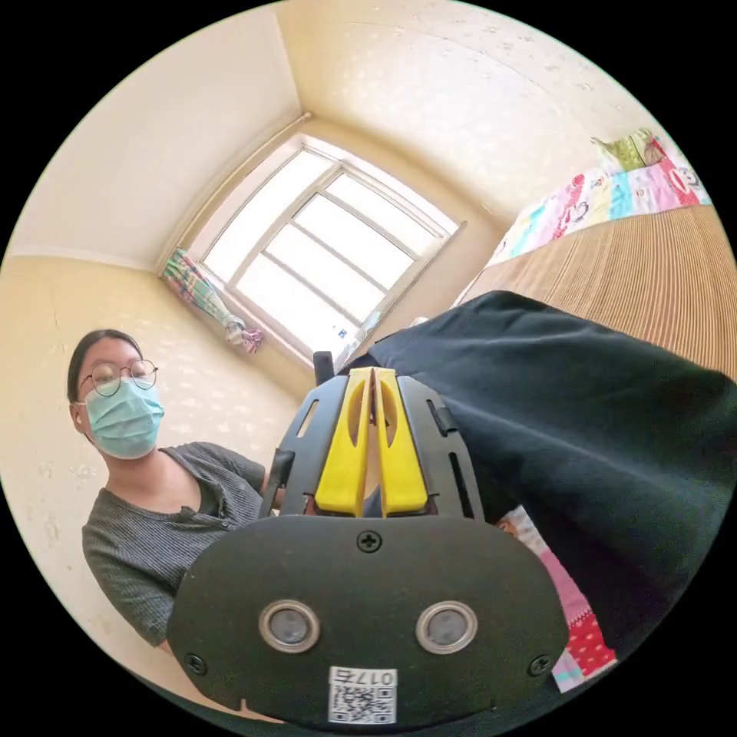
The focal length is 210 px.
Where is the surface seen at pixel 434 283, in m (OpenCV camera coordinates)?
(0.496, -0.702, 1.534)

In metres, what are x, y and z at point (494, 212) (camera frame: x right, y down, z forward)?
(1.007, -1.306, 1.258)

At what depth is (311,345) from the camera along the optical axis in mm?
1745

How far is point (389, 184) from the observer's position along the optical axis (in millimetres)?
1421

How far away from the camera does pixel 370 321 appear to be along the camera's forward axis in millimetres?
1658

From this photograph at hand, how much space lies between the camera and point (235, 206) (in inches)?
57.41

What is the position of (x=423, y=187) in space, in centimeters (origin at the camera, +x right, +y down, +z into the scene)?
(43.9, -152.9, 133.3)

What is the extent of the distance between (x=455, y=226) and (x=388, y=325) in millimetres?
1014

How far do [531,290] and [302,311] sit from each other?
1616mm

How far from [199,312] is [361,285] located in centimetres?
142.5

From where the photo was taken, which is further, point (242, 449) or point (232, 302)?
point (232, 302)

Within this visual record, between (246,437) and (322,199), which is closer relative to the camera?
(246,437)

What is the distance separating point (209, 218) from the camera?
1405 mm

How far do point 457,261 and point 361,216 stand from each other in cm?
90.1

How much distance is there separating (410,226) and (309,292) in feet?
3.49

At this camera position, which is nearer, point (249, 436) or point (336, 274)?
point (249, 436)

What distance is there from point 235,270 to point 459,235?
198.8 cm

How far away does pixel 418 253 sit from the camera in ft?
5.41

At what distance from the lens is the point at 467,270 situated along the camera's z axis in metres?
1.49

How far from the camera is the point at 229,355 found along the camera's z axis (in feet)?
4.74

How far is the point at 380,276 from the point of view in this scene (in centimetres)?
166.7
